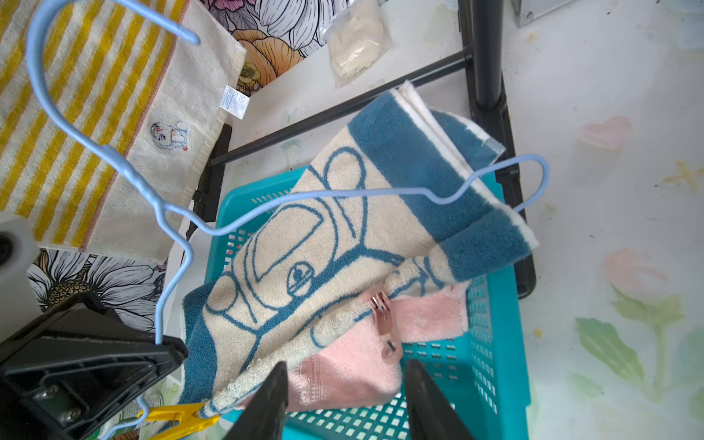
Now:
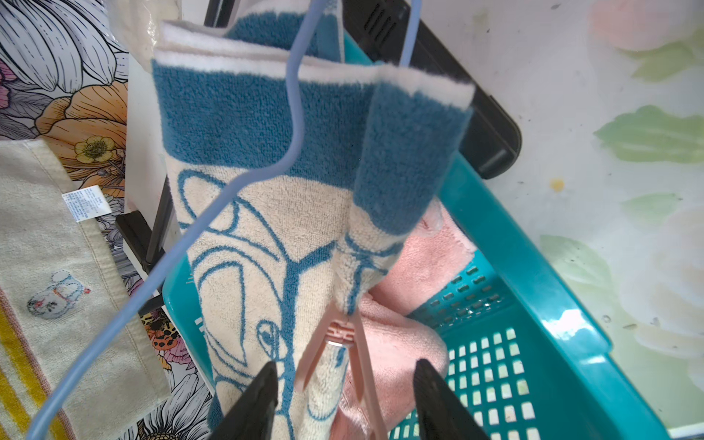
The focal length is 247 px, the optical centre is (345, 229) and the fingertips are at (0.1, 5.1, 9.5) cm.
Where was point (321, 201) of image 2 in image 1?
[410, 230]
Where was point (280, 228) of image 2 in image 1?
[372, 222]
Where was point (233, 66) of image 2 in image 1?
[429, 134]
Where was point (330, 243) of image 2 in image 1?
[396, 255]
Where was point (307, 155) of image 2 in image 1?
[425, 202]
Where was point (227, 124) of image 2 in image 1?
[401, 152]
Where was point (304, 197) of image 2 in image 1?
[402, 220]
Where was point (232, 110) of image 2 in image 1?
[411, 150]
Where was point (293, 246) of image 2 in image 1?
[372, 238]
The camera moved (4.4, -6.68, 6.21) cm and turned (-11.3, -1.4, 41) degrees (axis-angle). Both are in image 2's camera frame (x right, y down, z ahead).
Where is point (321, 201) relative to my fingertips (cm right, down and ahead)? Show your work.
Same point in image 1: (410, 230)
Lens distortion: small
Corrected for the turn = (410, 230) rotated by (11.3, 1.4, -41) degrees = (385, 137)
Disparity in x = 385 - 321 = 64 px
Pixels from centre = 385 - 345 = 40 px
Depth = (focal length · move right - pixels from centre · move ahead) / disparity = (247 · 4.4 - 40 · 6.21) / 64 = (1086.8 - 248.4) / 64 = 838.4 / 64 = 13.1 cm
Right of the camera = (x - centre x) · depth / focal length = (321 - 345) · 13.1 / 247 = -1.3 cm
Down from the camera = (y - centre y) · depth / focal length = (201 - 229) · 13.1 / 247 = -1.5 cm
Offset = (right, down, depth) - fingertips = (-1.3, -1.5, 13.1) - (0.1, 5.1, 9.5) = (-1.4, -6.6, 3.6) cm
Between the fingers? no
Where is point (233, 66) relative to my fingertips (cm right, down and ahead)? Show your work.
Same point in image 1: (429, 134)
Lens distortion: small, but non-square pixels can throw off triangulation
Estimated depth ≈ 11.5 cm
Right of the camera ≈ -5.3 cm
Down from the camera ≈ -7.1 cm
Offset = (right, down, depth) - fingertips = (-5.3, -7.1, 11.5) - (0.1, 5.1, 9.5) = (-5.4, -12.2, 2.0) cm
Between the fingers? no
